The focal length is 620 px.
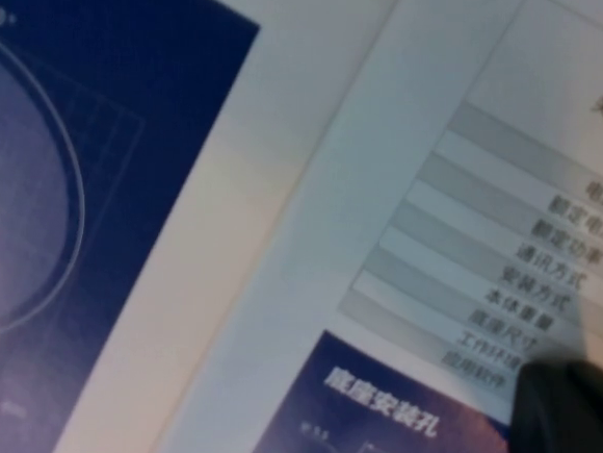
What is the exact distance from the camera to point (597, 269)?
4.12 inches

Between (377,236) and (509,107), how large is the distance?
0.030 m

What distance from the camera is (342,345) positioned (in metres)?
0.113

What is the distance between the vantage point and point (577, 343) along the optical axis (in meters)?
0.107

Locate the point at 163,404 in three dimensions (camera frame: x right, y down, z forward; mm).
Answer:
(-27, 35, 121)

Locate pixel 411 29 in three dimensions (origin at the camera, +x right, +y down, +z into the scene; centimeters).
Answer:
(1.7, -3.1, 9.9)

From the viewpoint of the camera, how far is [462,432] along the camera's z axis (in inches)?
4.51

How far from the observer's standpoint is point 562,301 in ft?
0.349

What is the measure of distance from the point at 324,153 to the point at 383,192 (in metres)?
0.012

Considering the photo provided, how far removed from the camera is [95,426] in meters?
0.124

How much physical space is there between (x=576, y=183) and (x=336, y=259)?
4.1cm

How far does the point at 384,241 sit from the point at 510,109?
0.029 m

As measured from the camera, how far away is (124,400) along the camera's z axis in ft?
0.399

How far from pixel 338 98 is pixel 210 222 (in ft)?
0.101

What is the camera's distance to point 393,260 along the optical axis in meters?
0.108

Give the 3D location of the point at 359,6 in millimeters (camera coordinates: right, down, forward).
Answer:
(9, -34, 99)

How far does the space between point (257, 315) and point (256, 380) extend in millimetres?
13

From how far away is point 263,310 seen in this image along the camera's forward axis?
113 mm
